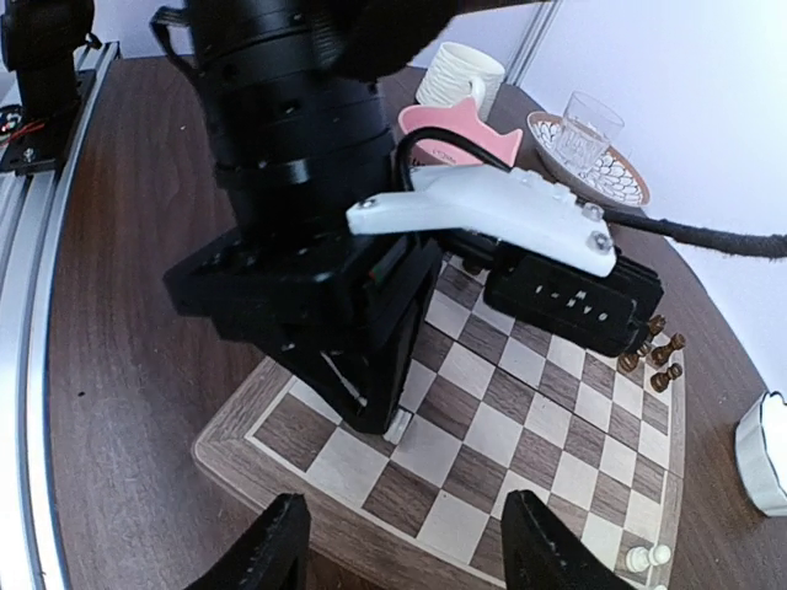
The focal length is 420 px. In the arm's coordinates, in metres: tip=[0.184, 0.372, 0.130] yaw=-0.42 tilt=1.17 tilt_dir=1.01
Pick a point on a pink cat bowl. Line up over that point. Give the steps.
Pink cat bowl: at (460, 119)
Spot straight below the gripper: (339, 551)
Gap right in the image ~ 0.096 m
Gap up in the image ~ 0.422 m
Image right, in the arm's axes = (cos(yaw), sin(yaw)) = (cos(-0.42), sin(-0.42)) = (0.913, -0.408)
Image up, in the arm's axes = (-sin(yaw), cos(yaw)) = (0.408, 0.913)
Move = gap right * image right + gap up * image up = 0.096 * (0.913, -0.408) + 0.422 * (0.408, 0.913) = (0.260, 0.346) m
Goal = tip + move = (0.184, 0.372) + (0.260, 0.346) = (0.444, 0.718) m
Length of the move = sqrt(0.260**2 + 0.346**2) = 0.433 m
Lined up already (within 0.02 m)? 0.433 >= 0.02, so no
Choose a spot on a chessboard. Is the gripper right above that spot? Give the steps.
Chessboard: at (518, 408)
Spot straight below the gripper: (339, 551)
Gap right in the image ~ 0.102 m
Gap up in the image ~ 0.085 m
Image right, in the arm's axes = (cos(yaw), sin(yaw)) = (cos(-0.42), sin(-0.42)) = (0.913, -0.408)
Image up, in the arm's axes = (-sin(yaw), cos(yaw)) = (0.408, 0.913)
Move = gap right * image right + gap up * image up = 0.102 * (0.913, -0.408) + 0.085 * (0.408, 0.913) = (0.128, 0.036) m
Goal = tip + move = (0.184, 0.372) + (0.128, 0.036) = (0.312, 0.408) m
Length of the move = sqrt(0.128**2 + 0.036**2) = 0.133 m
Lined up (within 0.02 m)? 0.133 >= 0.02, so no
